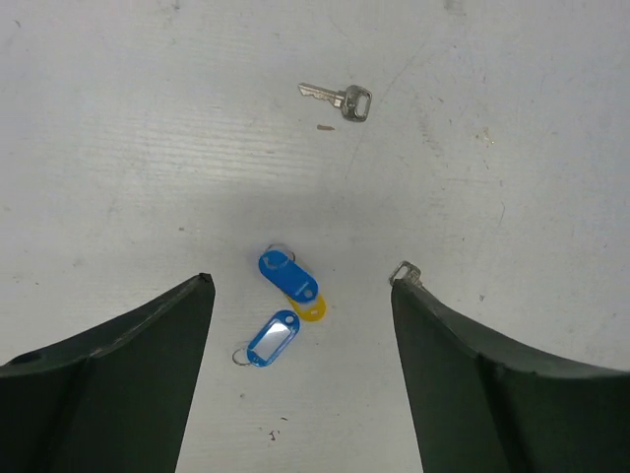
the surface at (62, 322) z-depth: 0.266 m
yellow tag in view: yep
silver key position in the image: (337, 97)
